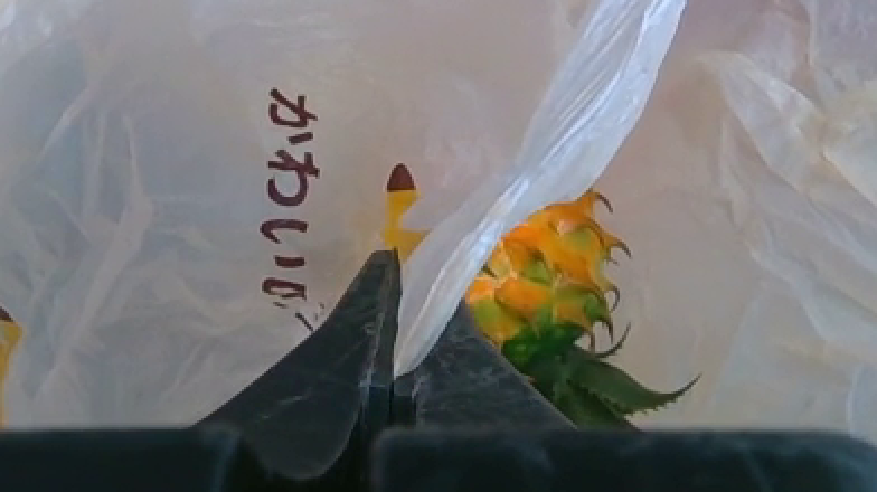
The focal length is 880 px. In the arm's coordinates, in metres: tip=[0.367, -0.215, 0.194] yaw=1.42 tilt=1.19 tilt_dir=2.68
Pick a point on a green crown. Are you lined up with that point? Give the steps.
Green crown: at (578, 374)
Spot straight below the gripper: (106, 308)
Offset right in the image ≈ 0.118 m
Offset up in the image ≈ -0.023 m
Image right, in the arm's axes = (cos(yaw), sin(yaw)) = (cos(1.42), sin(1.42)) = (0.150, 0.989)
Image up, in the arm's axes = (-sin(yaw), cos(yaw)) = (-0.989, 0.150)
Move = offset right × image right + offset up × image up = 0.118 × (0.150, 0.989) + (-0.023) × (-0.989, 0.150) = (0.040, 0.113) m
Goal = tip + move = (0.367, -0.215) + (0.040, 0.113) = (0.407, -0.102) m
Distance to move = √(0.040² + 0.113²) = 0.120 m
Lined up (within 0.02 m)? 0.120 ≥ 0.02, so no
